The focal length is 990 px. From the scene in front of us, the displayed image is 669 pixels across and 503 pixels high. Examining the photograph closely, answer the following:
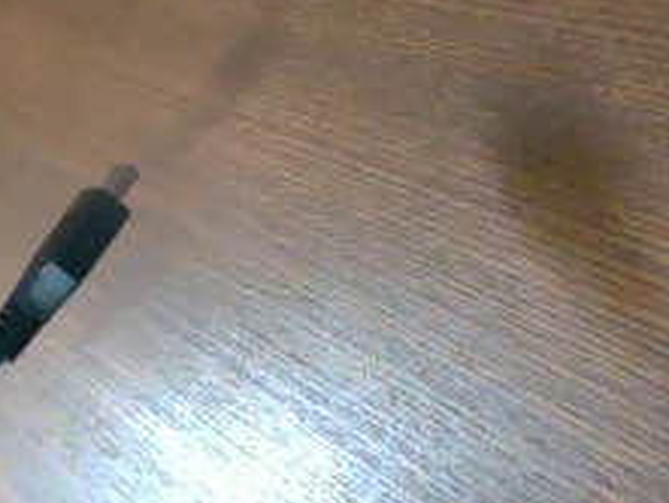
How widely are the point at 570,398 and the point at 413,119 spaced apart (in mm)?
79

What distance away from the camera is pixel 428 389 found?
242 mm

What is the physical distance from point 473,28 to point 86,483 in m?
0.21

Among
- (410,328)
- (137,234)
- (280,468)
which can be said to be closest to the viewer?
(410,328)

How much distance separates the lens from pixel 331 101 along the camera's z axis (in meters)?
0.27

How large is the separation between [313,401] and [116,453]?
0.314 feet

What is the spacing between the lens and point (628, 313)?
20.7cm

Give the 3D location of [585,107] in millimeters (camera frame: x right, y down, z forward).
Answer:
(54, -32, 218)

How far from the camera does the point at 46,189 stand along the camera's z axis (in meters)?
0.38

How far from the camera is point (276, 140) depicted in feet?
0.95

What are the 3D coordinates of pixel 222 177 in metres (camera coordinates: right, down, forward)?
(-0.035, -0.023, 0.305)

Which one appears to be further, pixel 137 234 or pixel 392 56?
pixel 137 234

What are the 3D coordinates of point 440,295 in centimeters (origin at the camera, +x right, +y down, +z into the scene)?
(2.5, 1.0, 24.1)

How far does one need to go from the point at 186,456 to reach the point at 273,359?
48 mm

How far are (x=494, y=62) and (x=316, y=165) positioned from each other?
0.06 metres

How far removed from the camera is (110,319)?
0.34 meters

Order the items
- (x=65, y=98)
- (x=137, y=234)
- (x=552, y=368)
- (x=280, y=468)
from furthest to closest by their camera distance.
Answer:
(x=65, y=98)
(x=137, y=234)
(x=280, y=468)
(x=552, y=368)

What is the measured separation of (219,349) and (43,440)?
0.354 ft

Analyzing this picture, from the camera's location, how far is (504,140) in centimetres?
23.2

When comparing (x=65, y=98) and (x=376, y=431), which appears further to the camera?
(x=65, y=98)

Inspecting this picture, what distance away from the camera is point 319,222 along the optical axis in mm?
273

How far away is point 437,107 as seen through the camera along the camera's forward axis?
0.810ft

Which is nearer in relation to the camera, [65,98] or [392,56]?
[392,56]
